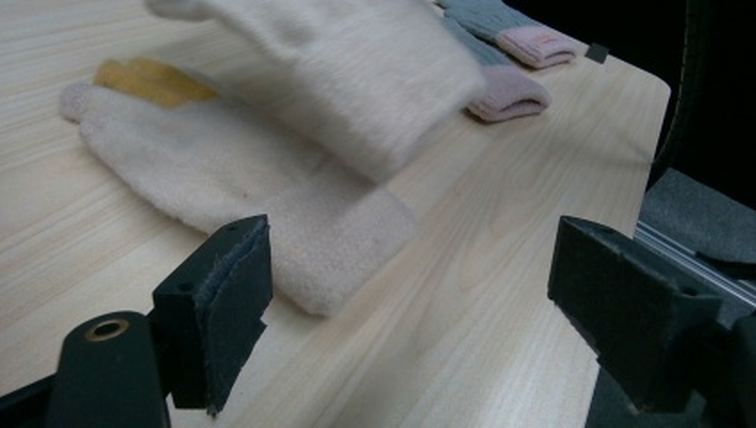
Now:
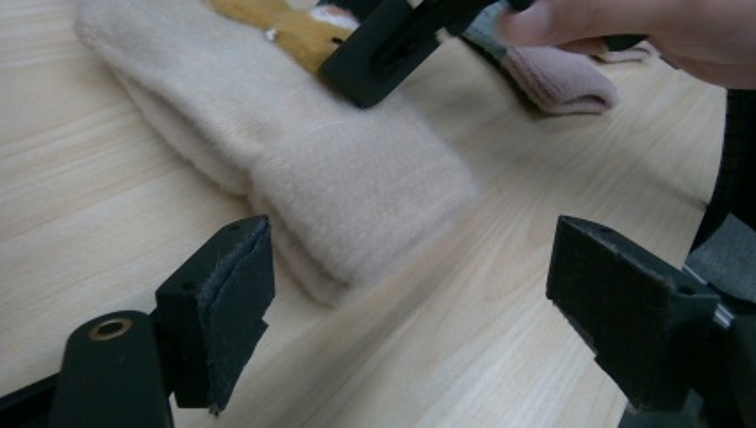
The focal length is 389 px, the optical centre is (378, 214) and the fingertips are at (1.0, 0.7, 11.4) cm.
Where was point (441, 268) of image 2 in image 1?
[416, 270]
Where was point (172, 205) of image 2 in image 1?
[169, 258]
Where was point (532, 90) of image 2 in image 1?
[472, 104]
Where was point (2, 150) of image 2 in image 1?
[13, 238]
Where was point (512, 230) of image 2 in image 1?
[475, 228]
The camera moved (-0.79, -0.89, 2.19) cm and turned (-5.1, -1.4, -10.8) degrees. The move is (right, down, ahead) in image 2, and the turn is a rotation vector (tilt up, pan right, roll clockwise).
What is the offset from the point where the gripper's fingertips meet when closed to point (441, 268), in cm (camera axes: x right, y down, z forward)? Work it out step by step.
In image 1: (416, 270)
Lens distortion: small
With the camera's turn undone = (416, 270) rotated by (5.1, 1.4, 10.8) degrees = (417, 242)
Disparity in y = 242 − 268 = -26 px
Pixels from centre = 242 − 214 = 28 px
Depth = (focal length × move down − pixels from centre × move ahead) ÷ disparity = (389 × (-0.89) − 28 × 2.19) ÷ (-26) = (-346.21 − 61.32) ÷ (-26) = -407.53 ÷ (-26) = 15.7 cm
Right of the camera = (x − centre x) × depth ÷ focal length = (441 − 378) × 15.7 ÷ 389 = 2.5 cm
Down from the camera = (y − centre y) × depth ÷ focal length = (268 − 214) × 15.7 ÷ 389 = 2.2 cm
Offset = (right, down, depth) − fingertips = (2.5, 2.2, 15.7) − (1.0, 0.7, 11.4) = (1.5, 1.5, 4.3) cm
Between the fingers? no
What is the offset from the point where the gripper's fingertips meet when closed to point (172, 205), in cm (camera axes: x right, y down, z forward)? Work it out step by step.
In image 1: (169, 258)
Lens distortion: small
With the camera's turn undone = (169, 258) rotated by (5.1, 1.4, 10.8) degrees = (180, 185)
Disparity in y = 185 − 205 = -20 px
Pixels from centre = 185 − 214 = -29 px
Depth = (focal length × move down − pixels from centre × move ahead) ÷ disparity = (389 × (-0.89) − (-29) × 2.19) ÷ (-20) = (-346.21 − (-63.51)) ÷ (-20) = -282.7 ÷ (-20) = 14.1 cm
Right of the camera = (x − centre x) × depth ÷ focal length = (172 − 378) × 14.1 ÷ 389 = -7.5 cm
Down from the camera = (y − centre y) × depth ÷ focal length = (205 − 214) × 14.1 ÷ 389 = -0.3 cm
Offset = (right, down, depth) − fingertips = (-7.5, -0.3, 14.1) − (1.0, 0.7, 11.4) = (-8.5, -1.0, 2.7) cm
Between the fingers? no
